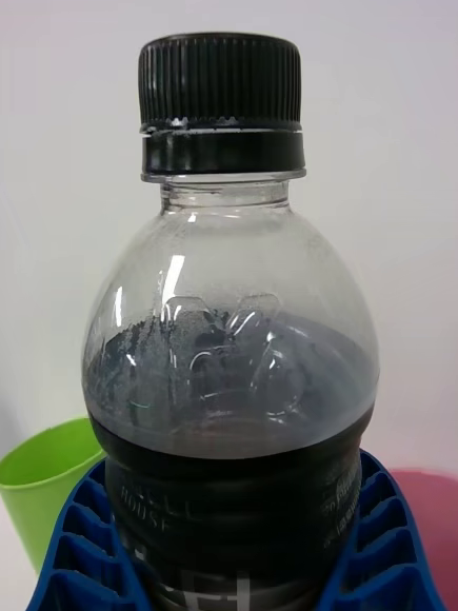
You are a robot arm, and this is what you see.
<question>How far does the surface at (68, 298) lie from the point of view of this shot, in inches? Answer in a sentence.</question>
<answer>In this image, the depth of the surface at (68, 298) is roughly 25.1in.</answer>
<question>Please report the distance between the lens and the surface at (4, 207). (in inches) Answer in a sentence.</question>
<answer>The range from the camera to the surface at (4, 207) is 26.6in.</answer>
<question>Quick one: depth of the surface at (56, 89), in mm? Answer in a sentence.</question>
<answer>The depth of the surface at (56, 89) is 531mm.</answer>
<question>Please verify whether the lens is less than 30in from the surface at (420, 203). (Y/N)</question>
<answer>Y.</answer>
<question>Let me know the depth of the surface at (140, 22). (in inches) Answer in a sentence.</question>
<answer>The surface at (140, 22) lies at roughly 17.2in from the camera.</answer>
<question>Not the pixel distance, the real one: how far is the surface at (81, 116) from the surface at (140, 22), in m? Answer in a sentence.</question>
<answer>From the surface at (81, 116) to the surface at (140, 22) it is 0.134m.</answer>
